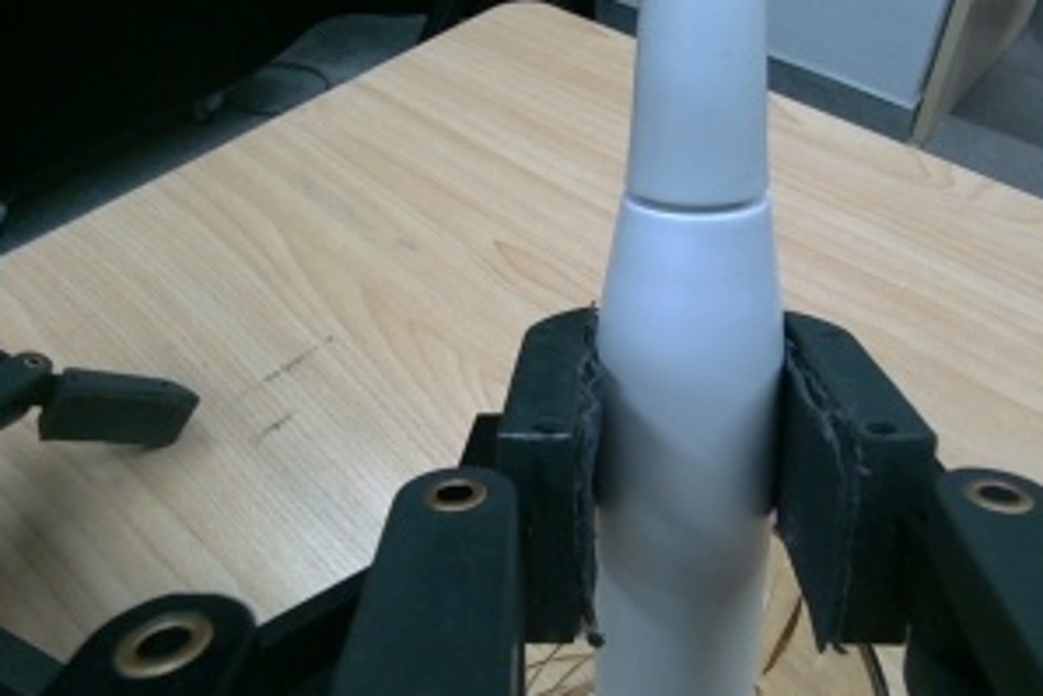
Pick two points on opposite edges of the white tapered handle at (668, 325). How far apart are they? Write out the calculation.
Actual span ≈ 2.1 cm
Opposite edges: (600, 325), (782, 325)
Span in pixels = 782 - 600 = 182 px
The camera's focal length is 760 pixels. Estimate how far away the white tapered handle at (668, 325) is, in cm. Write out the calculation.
Depth = focal length · actual span / span in pixels = 760 · 2.1 / 182 = 8.8 cm
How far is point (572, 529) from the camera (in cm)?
7.5
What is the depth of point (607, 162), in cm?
37.0
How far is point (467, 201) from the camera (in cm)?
35.2
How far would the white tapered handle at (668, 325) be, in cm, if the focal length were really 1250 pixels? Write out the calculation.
Depth = focal length · actual span / span in pixels = 1250 · 2.1 / 182 = 14.4 cm
